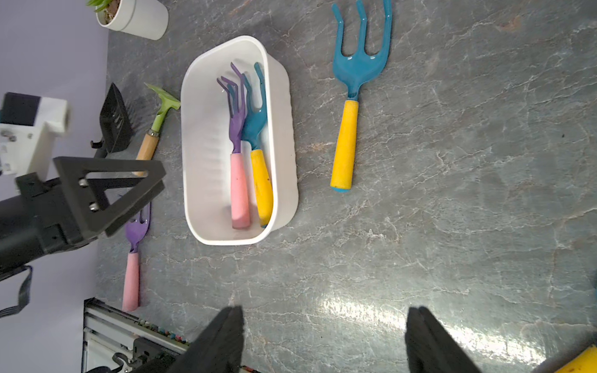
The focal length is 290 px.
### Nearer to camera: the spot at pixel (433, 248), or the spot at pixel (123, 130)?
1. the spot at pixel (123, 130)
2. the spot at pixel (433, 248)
2

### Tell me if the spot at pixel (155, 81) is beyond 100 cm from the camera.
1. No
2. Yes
1

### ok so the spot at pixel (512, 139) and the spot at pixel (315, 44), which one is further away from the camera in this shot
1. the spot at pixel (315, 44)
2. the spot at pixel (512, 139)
1

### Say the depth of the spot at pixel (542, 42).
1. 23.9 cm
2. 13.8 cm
1

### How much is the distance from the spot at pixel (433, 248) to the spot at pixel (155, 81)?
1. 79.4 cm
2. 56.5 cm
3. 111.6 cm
2

